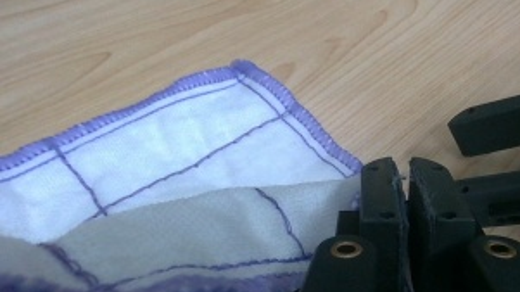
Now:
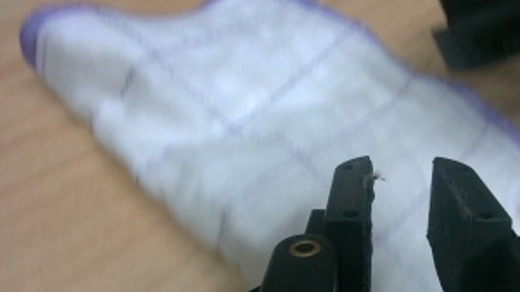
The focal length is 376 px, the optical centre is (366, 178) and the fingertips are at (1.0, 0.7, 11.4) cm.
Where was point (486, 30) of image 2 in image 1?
[505, 205]
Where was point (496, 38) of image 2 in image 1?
[516, 215]
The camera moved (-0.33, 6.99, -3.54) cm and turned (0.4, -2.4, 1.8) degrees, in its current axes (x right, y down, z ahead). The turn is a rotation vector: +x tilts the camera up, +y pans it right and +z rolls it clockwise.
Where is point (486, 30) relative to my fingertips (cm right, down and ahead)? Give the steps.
Match in image 1: (505, 205)
Lens distortion: small
Without the rotation = (505, 205) rotated by (-0.4, 2.4, -1.8) degrees = (524, 203)
Disparity in y = 203 - 30 = 173 px
Pixels from centre = 203 - 178 = 25 px
Depth = (focal length * move down - pixels from centre * move ahead) / disparity = (376 * 6.99 - 25 * (-3.54)) / 173 = (2628.24 - (-88.5)) / 173 = 2716.74 / 173 = 15.7 cm
Right of the camera = (x - centre x) * depth / focal length = (486 - 366) * 15.7 / 376 = 5.0 cm
Down from the camera = (y - centre y) * depth / focal length = (30 - 178) * 15.7 / 376 = -6.2 cm
Offset = (right, down, depth) - fingertips = (5.0, -6.2, 15.7) - (1.0, 0.7, 11.4) = (4.0, -6.9, 4.3) cm
Is that point where the fingertips would close? no
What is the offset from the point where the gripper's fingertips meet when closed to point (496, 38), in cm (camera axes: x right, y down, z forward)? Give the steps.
Match in image 1: (516, 215)
Lens distortion: small
Without the rotation = (516, 215) rotated by (-0.4, 2.4, -1.8) degrees = (536, 213)
Disparity in y = 213 - 38 = 175 px
Pixels from centre = 213 - 178 = 35 px
Depth = (focal length * move down - pixels from centre * move ahead) / disparity = (376 * 6.99 - 35 * (-3.54)) / 175 = (2628.24 - (-123.9)) / 175 = 2752.14 / 175 = 15.7 cm
Right of the camera = (x - centre x) * depth / focal length = (496 - 366) * 15.7 / 376 = 5.4 cm
Down from the camera = (y - centre y) * depth / focal length = (38 - 178) * 15.7 / 376 = -5.8 cm
Offset = (right, down, depth) - fingertips = (5.4, -5.8, 15.7) - (1.0, 0.7, 11.4) = (4.4, -6.5, 4.3) cm
Is that point where the fingertips would close? no
